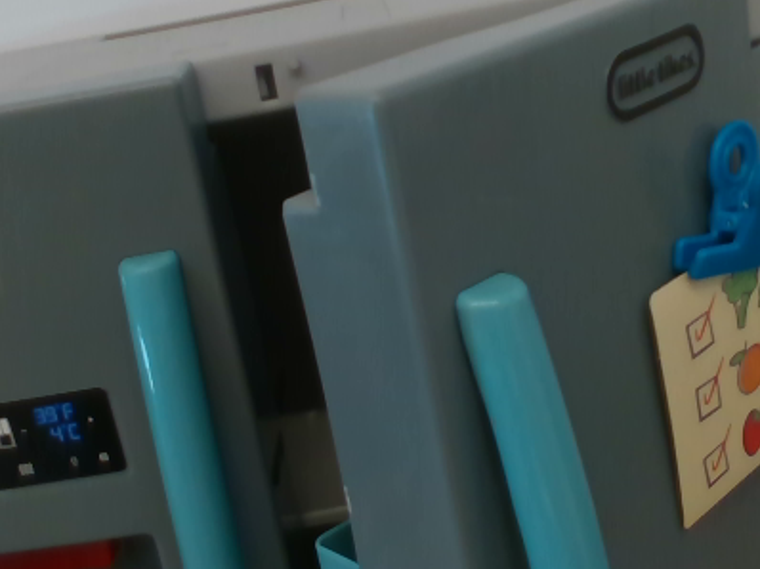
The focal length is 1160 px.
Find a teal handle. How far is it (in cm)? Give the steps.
Pixel: (188, 464)
Edges: (162, 484), (222, 471)
Apparent size = sqrt((222 - 162)^2 + (484 - 471)^2) = 61 px
Actual size ≈ 1.8 cm
Depth = focal length * actual size / apparent size = 1160 * 1.8 / 61 = 34.2 cm
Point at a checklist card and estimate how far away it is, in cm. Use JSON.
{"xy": [736, 367], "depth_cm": 34.3}
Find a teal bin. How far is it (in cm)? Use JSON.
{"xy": [338, 560], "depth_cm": 32.0}
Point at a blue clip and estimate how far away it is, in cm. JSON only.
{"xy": [743, 205], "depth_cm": 33.4}
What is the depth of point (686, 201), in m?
0.332
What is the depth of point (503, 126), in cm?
27.9
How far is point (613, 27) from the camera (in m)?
0.310
